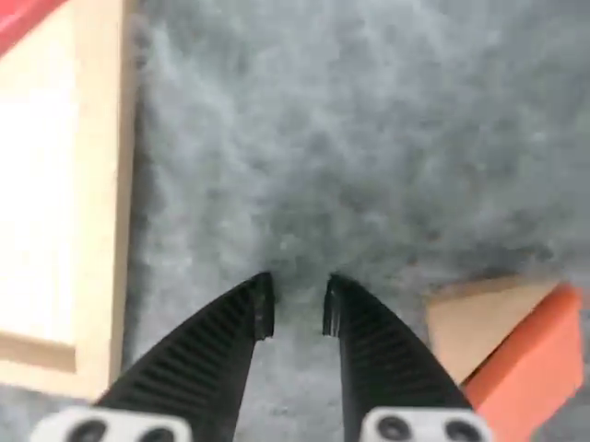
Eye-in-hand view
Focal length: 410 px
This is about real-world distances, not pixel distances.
* **distance from the point at (486, 276) to the point at (357, 21):** 76 millimeters.
* **camera range to the point at (357, 21):** 91 millimeters.
* **straight-line distance the point at (528, 295) to the point at (52, 20):** 134 millimeters.
* **depth of the point at (475, 208):** 109 millimeters.
* **true distance the point at (475, 208) to the point at (523, 65):** 35 millimeters.
* **viewer distance to the point at (312, 382):** 134 millimeters.
* **farther from lens, the point at (486, 276) or the point at (523, 65):** The point at (486, 276).
* **the point at (52, 20) distance to camera:** 90 millimeters.
